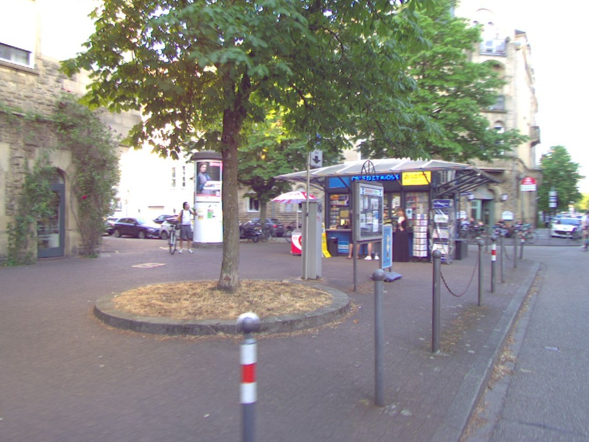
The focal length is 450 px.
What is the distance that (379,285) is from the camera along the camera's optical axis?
8970mm

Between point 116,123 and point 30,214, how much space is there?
448 cm

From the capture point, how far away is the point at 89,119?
1272cm

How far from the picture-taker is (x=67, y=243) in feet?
43.6

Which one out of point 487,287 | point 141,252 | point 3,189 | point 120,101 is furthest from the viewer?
point 141,252

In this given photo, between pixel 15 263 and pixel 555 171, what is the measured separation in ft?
226

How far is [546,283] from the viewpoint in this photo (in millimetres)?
10264

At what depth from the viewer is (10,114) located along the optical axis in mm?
11200

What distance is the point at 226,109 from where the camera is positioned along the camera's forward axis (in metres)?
6.89

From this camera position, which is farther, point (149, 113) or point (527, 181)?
point (527, 181)

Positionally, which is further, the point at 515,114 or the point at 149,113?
the point at 515,114

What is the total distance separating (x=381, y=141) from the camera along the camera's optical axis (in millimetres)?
8586

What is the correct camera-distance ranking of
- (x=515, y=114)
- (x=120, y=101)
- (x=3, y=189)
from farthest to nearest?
(x=515, y=114) > (x=3, y=189) > (x=120, y=101)

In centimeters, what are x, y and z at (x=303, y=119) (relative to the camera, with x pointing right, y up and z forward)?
(18, 194, 889)

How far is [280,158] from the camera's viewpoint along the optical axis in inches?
831

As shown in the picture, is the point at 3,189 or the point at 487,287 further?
the point at 3,189

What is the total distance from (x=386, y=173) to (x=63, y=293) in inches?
392

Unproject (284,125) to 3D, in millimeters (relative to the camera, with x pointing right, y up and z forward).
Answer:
(-236, 2017, 9817)

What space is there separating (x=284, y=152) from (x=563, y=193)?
176ft

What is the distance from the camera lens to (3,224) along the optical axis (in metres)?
11.6

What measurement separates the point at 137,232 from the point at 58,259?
1676cm

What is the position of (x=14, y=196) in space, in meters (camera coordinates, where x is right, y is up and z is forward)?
(-7.71, 0.65, 11.81)

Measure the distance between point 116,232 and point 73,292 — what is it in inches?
933
